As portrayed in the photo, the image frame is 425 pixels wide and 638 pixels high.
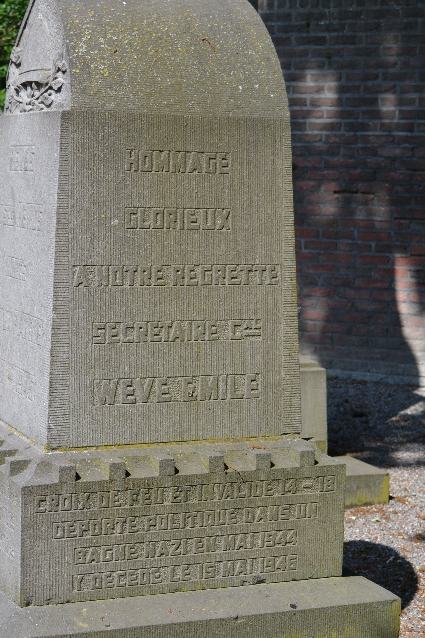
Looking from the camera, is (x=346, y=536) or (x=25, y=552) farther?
(x=346, y=536)

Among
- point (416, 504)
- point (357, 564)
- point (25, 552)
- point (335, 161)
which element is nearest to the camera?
point (25, 552)

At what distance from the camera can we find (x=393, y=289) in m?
9.36

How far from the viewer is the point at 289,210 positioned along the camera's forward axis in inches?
139

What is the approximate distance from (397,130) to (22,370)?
6562 mm

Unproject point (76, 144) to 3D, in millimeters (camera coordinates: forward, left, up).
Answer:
(3181, 436, 554)

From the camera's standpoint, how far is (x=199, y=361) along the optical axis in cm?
343

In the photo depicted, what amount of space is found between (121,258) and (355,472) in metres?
3.14

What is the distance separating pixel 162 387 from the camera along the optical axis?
3375mm

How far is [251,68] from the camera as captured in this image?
3.50 m

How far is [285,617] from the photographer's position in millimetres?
3213

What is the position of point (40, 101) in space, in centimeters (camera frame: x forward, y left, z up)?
(339, 58, 74)

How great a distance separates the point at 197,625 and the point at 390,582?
188 cm

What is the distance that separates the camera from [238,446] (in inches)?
137

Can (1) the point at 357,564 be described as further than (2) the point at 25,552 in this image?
Yes

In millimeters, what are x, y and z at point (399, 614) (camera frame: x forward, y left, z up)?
(3478, -663, -1045)

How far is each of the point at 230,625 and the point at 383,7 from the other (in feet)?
24.2

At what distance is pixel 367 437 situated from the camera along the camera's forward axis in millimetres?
7459

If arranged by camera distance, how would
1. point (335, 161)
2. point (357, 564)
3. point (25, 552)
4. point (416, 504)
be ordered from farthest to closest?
point (335, 161)
point (416, 504)
point (357, 564)
point (25, 552)

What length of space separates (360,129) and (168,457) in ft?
22.0

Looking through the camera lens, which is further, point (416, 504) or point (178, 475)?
point (416, 504)

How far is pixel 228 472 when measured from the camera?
330cm

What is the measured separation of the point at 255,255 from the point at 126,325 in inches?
20.8
